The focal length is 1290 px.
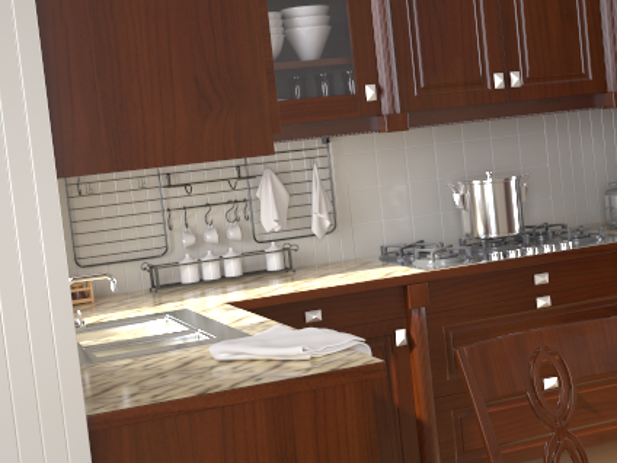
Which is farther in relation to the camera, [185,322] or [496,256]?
[496,256]

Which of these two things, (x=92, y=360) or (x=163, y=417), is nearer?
(x=163, y=417)

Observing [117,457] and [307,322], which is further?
[307,322]

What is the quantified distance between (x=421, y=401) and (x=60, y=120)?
6.38 feet

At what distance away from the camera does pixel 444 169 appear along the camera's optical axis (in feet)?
15.3

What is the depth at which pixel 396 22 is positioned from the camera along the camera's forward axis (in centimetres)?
409

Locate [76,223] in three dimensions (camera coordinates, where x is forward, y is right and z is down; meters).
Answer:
(4.25, -0.75, -0.03)

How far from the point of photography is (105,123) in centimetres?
245

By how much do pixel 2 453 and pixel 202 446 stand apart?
42 cm

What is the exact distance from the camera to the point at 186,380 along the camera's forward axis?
8.74ft

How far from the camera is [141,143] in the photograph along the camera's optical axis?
2474 millimetres

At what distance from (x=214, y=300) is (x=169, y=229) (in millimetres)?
557

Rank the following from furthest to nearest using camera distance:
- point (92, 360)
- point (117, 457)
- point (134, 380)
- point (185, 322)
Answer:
point (185, 322), point (92, 360), point (134, 380), point (117, 457)

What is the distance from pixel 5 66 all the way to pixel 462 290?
2127 millimetres

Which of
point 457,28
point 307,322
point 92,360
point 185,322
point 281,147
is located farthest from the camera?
point 281,147

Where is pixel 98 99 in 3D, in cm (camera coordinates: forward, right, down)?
(244, -39, -25)

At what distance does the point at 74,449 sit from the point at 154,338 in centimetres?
90

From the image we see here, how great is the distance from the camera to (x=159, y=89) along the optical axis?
248cm

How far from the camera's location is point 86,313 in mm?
3877

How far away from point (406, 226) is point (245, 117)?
2.16 meters

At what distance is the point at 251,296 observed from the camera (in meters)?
3.86

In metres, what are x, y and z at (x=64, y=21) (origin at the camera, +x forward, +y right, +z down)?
(2.42, -0.45, -0.39)

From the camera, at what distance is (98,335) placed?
11.7 feet
